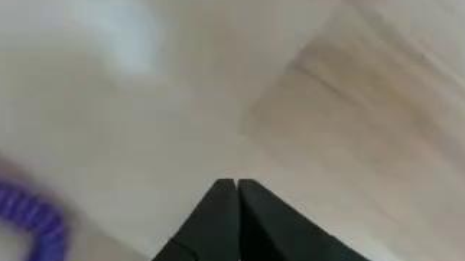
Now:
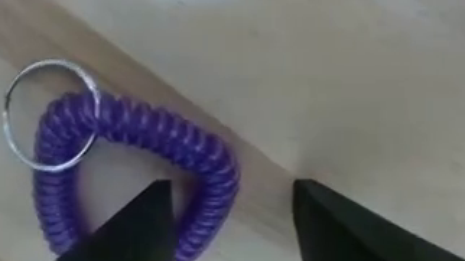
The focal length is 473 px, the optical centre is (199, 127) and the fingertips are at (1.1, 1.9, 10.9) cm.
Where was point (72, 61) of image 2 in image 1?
out of view
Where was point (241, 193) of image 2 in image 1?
[72, 251]
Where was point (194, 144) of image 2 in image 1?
[30, 210]
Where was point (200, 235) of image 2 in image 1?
out of view
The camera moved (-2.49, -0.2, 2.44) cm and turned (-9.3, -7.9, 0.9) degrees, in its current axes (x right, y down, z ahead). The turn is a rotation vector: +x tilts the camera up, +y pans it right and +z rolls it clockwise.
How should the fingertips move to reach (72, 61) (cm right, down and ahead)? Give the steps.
Match in image 1: out of view, so can't triangulate
Depth ≈ 9.9 cm
Right of the camera = (x − centre x) × depth / focal length = (72 − 199) × 9.9 / 473 = -2.7 cm
Down from the camera = (y − centre y) × depth / focal length = (61 − 127) × 9.9 / 473 = -1.4 cm
From the fingertips = (right, down, depth) − fingertips = (-2.7, -1.4, 9.9) − (1.1, 1.9, 10.9) = (-3.8, -3.3, -1.0) cm
Between the fingers? no
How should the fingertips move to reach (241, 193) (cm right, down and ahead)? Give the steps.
Match in image 1: (72, 251)
Lens distortion: small
With the camera's turn undone = (72, 251) rotated by (9.3, 7.9, -0.9) degrees = (144, 171)
Shift in x = 144 − 241 = -97 px
Pixels from centre = 144 − 199 = -55 px
Depth = (focal length × move right − pixels from centre × move ahead) / shift = (473 × (-2.49) − (-55) × 2.44) / (-97) = (-1177.77 − (-134.2)) / (-97) = -1043.57 / (-97) = 10.8 cm
Right of the camera = (x − centre x) × depth / focal length = (241 − 199) × 10.8 / 473 = 1.0 cm
Down from the camera = (y − centre y) × depth / focal length = (193 − 127) × 10.8 / 473 = 1.5 cm
From the fingertips = (right, down, depth) − fingertips = (1.0, 1.5, 10.8) − (1.1, 1.9, 10.9) = (-0.1, -0.4, -0.1) cm
Between the fingers? yes
